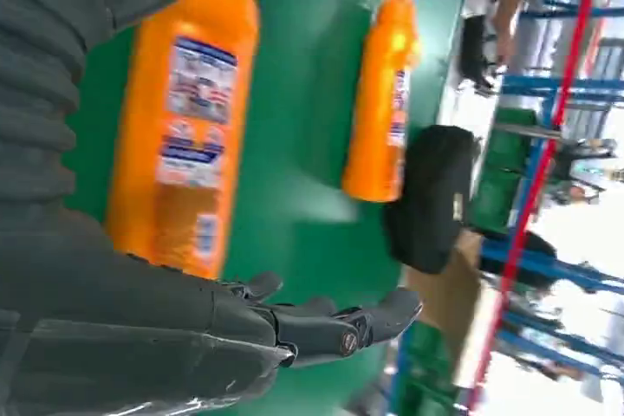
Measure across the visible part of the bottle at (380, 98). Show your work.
Real size ~ 7.0 cm
Endpoints: (358, 95), (408, 103)
Size in pixels = sqrt((408 - 358)**2 + (103 - 95)**2) = 51 px
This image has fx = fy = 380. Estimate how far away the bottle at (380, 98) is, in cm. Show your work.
Distance = focal length * real size / size in pixels = 380 * 7.0 / 51 = 52.2 cm
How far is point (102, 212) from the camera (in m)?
0.296
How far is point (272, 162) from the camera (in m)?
0.438
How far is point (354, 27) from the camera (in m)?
0.497
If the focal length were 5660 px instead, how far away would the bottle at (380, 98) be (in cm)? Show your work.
Distance = focal length * real size / size in pixels = 5660 * 7.0 / 51 = 776.9 cm
